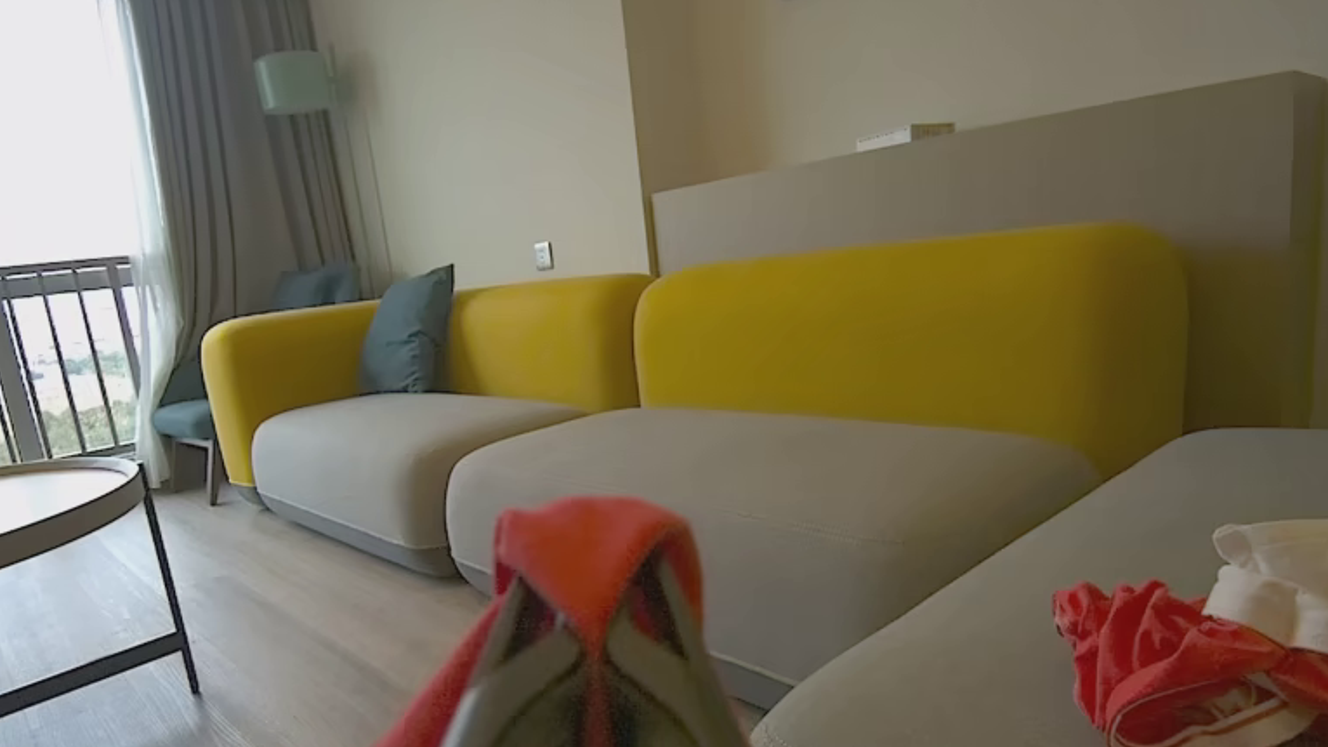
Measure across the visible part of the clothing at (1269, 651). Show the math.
True span ≈ 12.6 cm
Edges: (1253, 525), (1281, 742)
Apparent span = √((1281 - 1253)² + (742 - 525)²) = 219 px
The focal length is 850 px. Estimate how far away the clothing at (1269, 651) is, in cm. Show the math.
Depth = focal length × true span / apparent span = 850 × 12.6 / 219 = 48.9 cm
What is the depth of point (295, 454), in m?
2.329
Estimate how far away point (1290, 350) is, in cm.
132.5
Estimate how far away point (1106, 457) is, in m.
1.278
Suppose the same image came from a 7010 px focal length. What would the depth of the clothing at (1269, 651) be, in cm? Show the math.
Depth = focal length × true span / apparent span = 7010 × 12.6 / 219 = 403.3 cm
